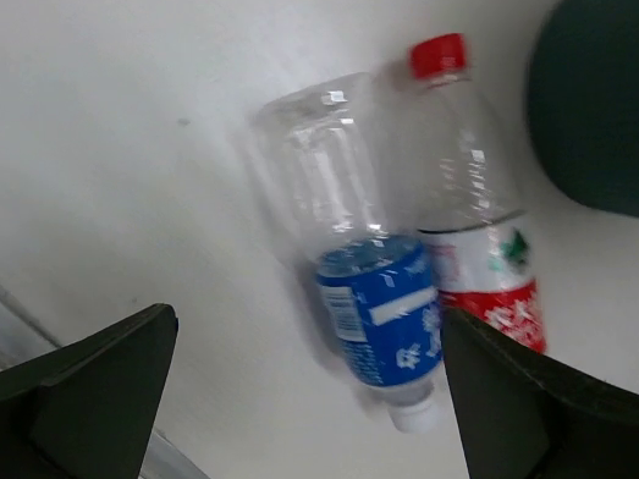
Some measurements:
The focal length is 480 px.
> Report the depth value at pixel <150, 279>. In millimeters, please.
275
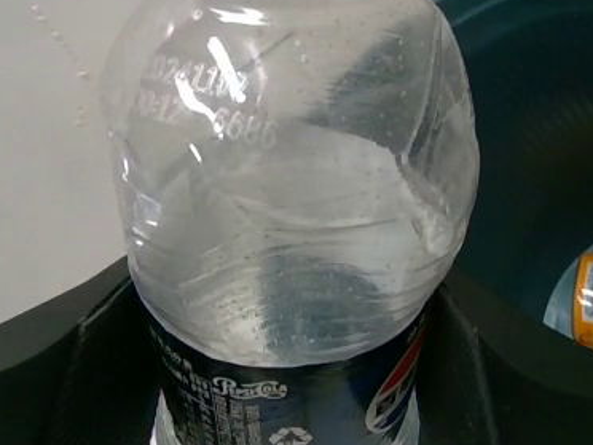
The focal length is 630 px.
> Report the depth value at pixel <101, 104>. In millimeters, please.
607
